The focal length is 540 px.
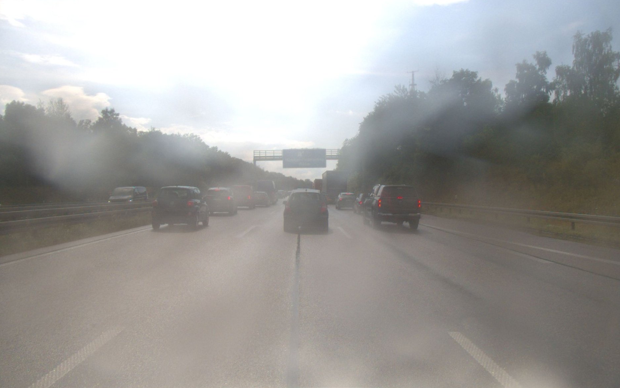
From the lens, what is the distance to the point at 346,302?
740 centimetres

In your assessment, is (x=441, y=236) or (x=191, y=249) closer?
(x=191, y=249)

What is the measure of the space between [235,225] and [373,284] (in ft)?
51.3

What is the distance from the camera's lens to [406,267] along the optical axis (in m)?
11.0

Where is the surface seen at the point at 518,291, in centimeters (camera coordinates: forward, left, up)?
(828, -323, -144)

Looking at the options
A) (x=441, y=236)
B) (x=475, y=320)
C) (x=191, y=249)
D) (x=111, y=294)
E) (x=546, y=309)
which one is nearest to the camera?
(x=475, y=320)

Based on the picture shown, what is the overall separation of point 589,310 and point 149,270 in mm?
7615

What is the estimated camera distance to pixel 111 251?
1341 cm

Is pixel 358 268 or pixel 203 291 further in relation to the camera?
pixel 358 268

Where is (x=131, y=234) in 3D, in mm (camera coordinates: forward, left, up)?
(18774, 6228, -1353)

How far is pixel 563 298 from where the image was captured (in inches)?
309

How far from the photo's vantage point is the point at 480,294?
26.4 ft

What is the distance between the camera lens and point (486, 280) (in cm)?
938

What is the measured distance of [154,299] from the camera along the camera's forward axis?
7.50 m

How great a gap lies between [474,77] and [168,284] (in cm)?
5060

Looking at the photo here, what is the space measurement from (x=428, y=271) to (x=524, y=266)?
243cm

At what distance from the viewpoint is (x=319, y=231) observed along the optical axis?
20262 millimetres

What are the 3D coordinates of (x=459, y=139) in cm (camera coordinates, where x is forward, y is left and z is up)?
(5556, -1560, 539)

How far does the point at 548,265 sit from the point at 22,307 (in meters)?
9.94

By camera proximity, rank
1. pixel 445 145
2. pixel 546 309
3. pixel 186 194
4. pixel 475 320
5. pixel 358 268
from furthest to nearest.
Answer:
pixel 445 145 > pixel 186 194 > pixel 358 268 > pixel 546 309 > pixel 475 320

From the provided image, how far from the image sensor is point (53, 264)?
1089 cm

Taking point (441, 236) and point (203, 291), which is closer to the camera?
point (203, 291)

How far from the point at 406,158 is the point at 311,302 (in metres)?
65.1
